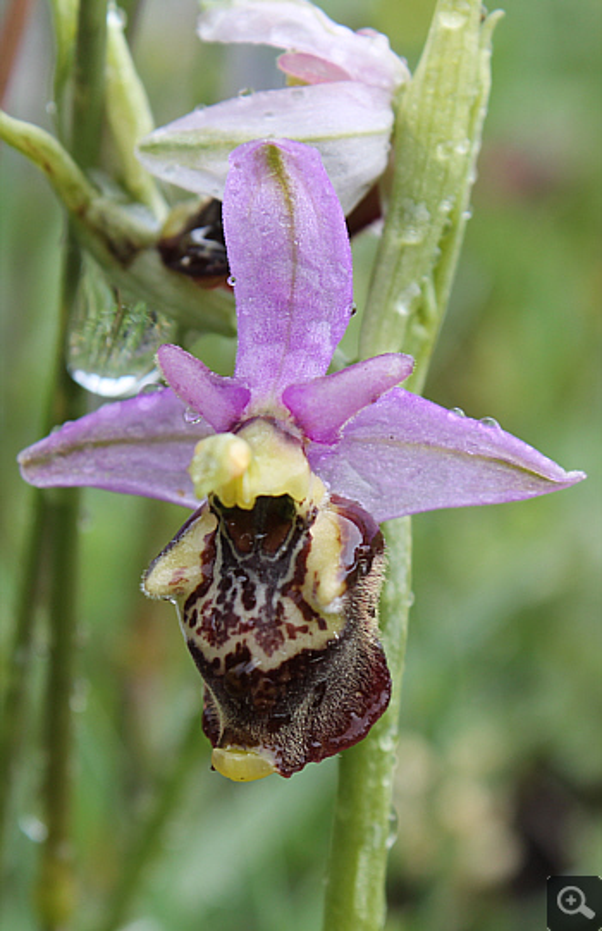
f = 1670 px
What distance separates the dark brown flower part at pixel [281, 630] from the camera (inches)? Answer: roughly 2.6 in
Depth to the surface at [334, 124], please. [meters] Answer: roughly 0.074 m
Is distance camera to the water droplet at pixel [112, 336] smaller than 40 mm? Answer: no
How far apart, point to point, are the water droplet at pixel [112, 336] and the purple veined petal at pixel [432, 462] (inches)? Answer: roughly 0.8 in
